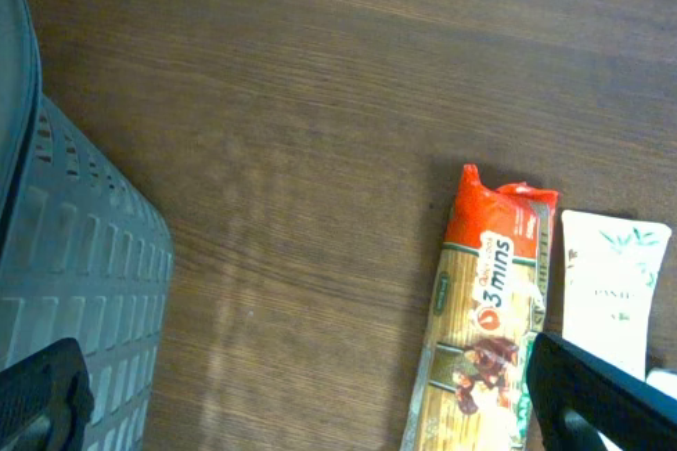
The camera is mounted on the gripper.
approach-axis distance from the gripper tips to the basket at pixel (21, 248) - 2.2 in
